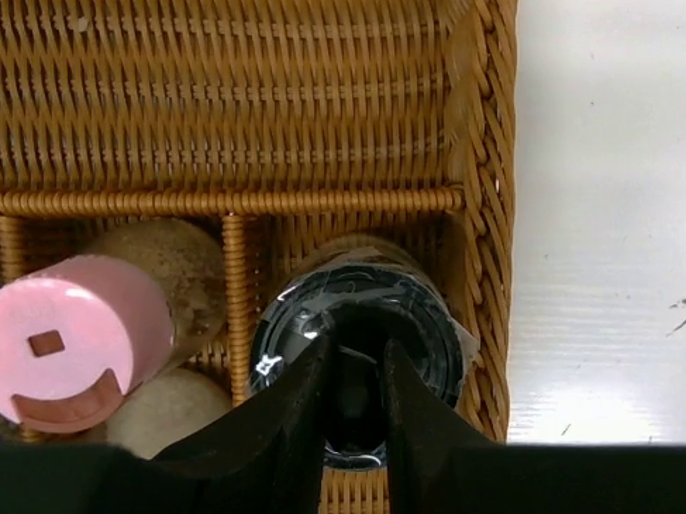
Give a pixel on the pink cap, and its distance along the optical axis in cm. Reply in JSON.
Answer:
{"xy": [57, 347], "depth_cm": 15.8}

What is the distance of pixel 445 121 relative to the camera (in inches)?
9.81

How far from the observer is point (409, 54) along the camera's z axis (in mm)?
248

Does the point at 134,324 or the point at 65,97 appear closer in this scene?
the point at 134,324

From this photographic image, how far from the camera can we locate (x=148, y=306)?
17.3 centimetres

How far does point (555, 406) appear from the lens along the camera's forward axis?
278mm

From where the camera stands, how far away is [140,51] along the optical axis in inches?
9.83

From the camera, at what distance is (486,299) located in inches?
8.27

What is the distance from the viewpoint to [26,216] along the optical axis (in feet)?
0.685

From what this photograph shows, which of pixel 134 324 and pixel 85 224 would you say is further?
pixel 85 224

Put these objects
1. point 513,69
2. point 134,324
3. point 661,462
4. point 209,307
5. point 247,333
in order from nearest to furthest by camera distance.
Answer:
point 661,462, point 134,324, point 513,69, point 247,333, point 209,307

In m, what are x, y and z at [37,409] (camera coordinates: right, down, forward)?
(-0.087, 0.044, 0.161)

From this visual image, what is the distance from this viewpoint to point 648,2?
0.823 ft

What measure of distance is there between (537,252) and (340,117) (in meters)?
0.115

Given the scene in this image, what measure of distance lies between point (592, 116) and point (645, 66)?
3.4 centimetres

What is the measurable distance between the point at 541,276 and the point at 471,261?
0.259ft

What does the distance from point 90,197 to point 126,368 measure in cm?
7.7

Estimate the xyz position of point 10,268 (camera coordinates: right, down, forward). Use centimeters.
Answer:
(-12.4, 0.4, 21.2)
